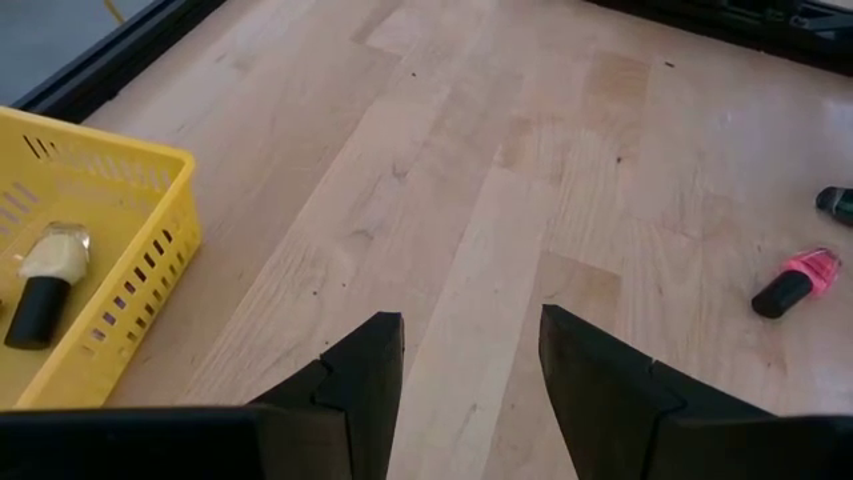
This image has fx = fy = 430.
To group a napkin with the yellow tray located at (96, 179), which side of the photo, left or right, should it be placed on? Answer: Left
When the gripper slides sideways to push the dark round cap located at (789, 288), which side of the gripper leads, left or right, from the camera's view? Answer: Right
